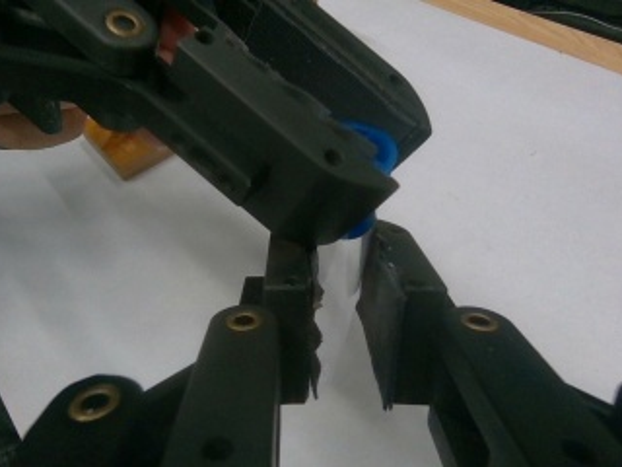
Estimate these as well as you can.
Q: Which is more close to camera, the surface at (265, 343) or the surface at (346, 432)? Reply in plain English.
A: Depth-wise, of the surface at (265, 343) and the surface at (346, 432), the nearer is the surface at (265, 343).
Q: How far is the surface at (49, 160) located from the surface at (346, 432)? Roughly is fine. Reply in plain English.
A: The straight-line distance between the surface at (49, 160) and the surface at (346, 432) is 11 inches.
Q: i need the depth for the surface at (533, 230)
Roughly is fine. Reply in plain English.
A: The range from the camera to the surface at (533, 230) is 11 inches.
